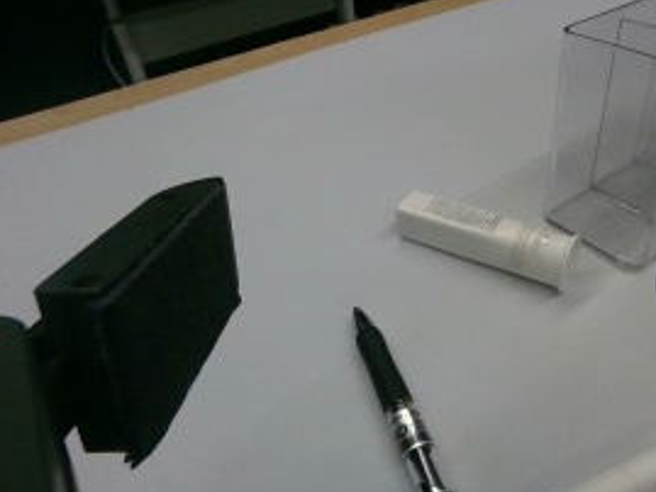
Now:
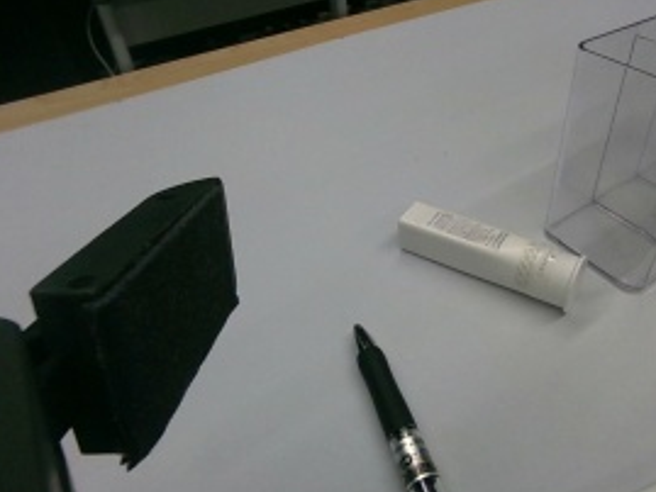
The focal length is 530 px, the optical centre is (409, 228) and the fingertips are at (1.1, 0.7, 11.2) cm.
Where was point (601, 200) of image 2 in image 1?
[599, 186]
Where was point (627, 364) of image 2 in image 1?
[623, 339]
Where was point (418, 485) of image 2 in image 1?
[413, 454]
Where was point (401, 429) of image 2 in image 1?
[397, 402]
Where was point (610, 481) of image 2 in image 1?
[604, 448]
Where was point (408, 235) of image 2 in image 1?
[406, 222]
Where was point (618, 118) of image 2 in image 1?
[610, 100]
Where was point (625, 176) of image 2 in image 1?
[622, 162]
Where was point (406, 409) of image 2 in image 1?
[403, 384]
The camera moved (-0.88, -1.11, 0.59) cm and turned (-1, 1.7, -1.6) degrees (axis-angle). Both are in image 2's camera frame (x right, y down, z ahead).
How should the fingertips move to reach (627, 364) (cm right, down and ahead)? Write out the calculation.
Same point in image 1: (623, 339)
Lens distortion: small
Without the rotation = (623, 339) rotated by (1, -1.7, 1.6) degrees = (601, 334)
Disparity in y = 334 - 364 = -30 px
Pixels from centre = 334 - 228 = 106 px
Depth = (focal length × move down - pixels from centre × move ahead) / disparity = (530 × (-1.11) - 106 × 0.59) / (-30) = (-588.3 - 62.54) / (-30) = -650.84 / (-30) = 21.7 cm
Right of the camera = (x - centre x) × depth / focal length = (627 - 409) × 21.7 / 530 = 8.9 cm
Down from the camera = (y - centre y) × depth / focal length = (364 - 228) × 21.7 / 530 = 5.6 cm
Offset = (right, down, depth) - fingertips = (8.9, 5.6, 21.7) - (1.1, 0.7, 11.2) = (7.8, 4.9, 10.5) cm
If I closed now, would that point be between the fingertips? no
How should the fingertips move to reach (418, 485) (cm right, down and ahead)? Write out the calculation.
Same point in image 1: (413, 454)
Lens distortion: small
Without the rotation = (413, 454) rotated by (1, -1.7, 1.6) degrees = (391, 443)
Disparity in y = 443 - 485 = -42 px
Pixels from centre = 443 - 228 = 215 px
Depth = (focal length × move down - pixels from centre × move ahead) / disparity = (530 × (-1.11) - 215 × 0.59) / (-42) = (-588.3 - 126.85) / (-42) = -715.15 / (-42) = 17.0 cm
Right of the camera = (x - centre x) × depth / focal length = (418 - 409) × 17.0 / 530 = 0.3 cm
Down from the camera = (y - centre y) × depth / focal length = (485 - 228) × 17.0 / 530 = 8.2 cm
Offset = (right, down, depth) - fingertips = (0.3, 8.2, 17.0) - (1.1, 0.7, 11.2) = (-0.8, 7.5, 5.8) cm
If I closed now, would that point be between the fingertips? no
